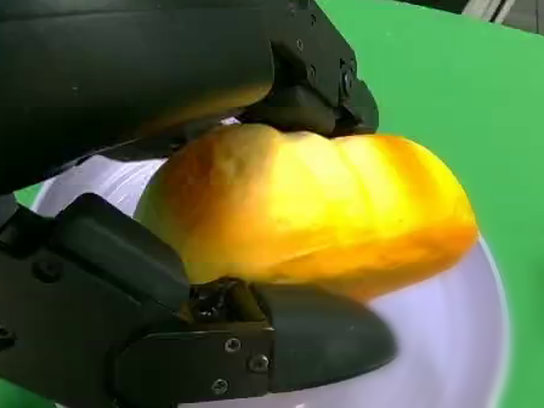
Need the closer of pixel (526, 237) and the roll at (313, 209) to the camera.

The roll at (313, 209) is the nearer one.

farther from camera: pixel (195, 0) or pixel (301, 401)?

Pixel (301, 401), I'd say.

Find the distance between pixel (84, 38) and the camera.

Approximately 62mm.

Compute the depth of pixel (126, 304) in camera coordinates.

Somewhere near 84mm.

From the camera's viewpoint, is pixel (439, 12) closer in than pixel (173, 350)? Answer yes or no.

No.

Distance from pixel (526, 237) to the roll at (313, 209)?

211mm

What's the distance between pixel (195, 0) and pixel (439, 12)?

They're about 460mm apart.

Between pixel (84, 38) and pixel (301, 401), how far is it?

Somewhere around 153mm.

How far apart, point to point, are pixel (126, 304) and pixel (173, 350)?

12mm or so.

